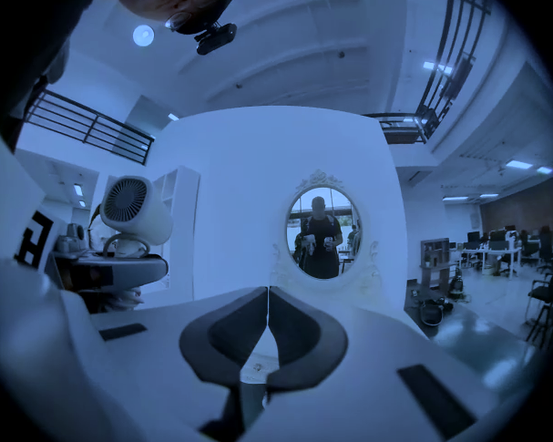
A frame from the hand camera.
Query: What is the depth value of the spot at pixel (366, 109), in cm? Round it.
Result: That's 316 cm.
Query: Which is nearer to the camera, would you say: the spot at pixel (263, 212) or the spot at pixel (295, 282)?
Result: the spot at pixel (295, 282)
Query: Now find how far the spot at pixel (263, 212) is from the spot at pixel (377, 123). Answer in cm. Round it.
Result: Roughly 108 cm in a straight line.
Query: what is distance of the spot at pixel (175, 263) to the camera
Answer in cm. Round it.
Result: I'd estimate 103 cm.
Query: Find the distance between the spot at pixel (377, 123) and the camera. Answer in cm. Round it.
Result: 75 cm or so.
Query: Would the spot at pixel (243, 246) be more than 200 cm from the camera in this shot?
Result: No.
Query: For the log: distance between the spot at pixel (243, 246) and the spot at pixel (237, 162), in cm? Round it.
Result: Around 72 cm, point to point.
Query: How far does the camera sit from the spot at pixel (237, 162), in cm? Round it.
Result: I'd say 112 cm.
